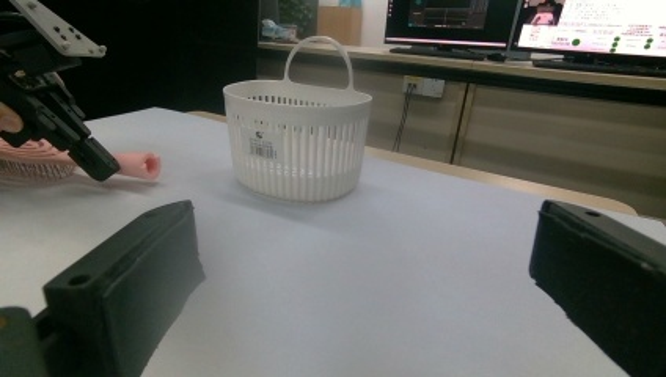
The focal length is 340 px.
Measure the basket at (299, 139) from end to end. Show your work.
True span ≈ 14.7 cm
Edge pixels: (228, 130), (369, 112)
Apparent span = √((369 - 228)² + (130 - 112)²) = 142 px
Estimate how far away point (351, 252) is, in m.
0.28
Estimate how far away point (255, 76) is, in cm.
150.3
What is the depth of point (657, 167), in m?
1.22
